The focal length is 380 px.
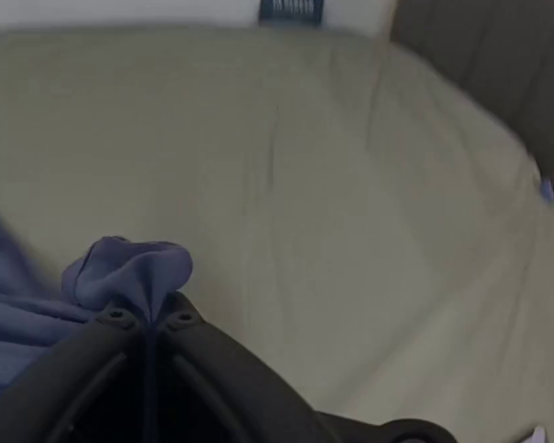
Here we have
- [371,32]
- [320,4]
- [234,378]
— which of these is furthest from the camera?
[371,32]

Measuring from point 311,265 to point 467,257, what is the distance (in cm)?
19.7

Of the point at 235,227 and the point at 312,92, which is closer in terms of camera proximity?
the point at 235,227

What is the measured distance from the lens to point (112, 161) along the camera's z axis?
0.41 m

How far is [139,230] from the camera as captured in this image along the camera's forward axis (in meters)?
0.36

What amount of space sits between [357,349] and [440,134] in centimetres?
39.9

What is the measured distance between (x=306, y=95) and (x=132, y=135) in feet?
0.96

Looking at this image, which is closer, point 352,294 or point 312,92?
point 352,294

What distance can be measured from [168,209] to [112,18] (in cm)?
65.2

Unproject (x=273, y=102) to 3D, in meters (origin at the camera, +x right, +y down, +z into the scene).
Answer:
(-0.002, -0.179, 0.563)

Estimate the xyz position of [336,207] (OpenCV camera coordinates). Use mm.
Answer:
(70, -15, 444)

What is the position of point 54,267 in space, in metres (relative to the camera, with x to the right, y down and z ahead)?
(-0.199, 0.051, 0.308)

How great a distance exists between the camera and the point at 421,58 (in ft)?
2.60

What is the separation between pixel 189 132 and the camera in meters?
0.48

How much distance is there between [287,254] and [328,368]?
12.0 cm

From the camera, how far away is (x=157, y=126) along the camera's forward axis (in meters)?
0.47

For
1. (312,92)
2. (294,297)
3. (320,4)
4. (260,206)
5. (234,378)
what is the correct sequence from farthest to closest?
(320,4) > (312,92) > (260,206) > (294,297) > (234,378)

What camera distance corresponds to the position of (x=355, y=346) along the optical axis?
0.34 metres

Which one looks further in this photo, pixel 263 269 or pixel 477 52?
pixel 477 52

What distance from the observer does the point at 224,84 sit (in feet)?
1.90

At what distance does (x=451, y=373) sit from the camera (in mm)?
338

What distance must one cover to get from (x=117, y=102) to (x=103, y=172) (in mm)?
153

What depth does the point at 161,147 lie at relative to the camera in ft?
1.47
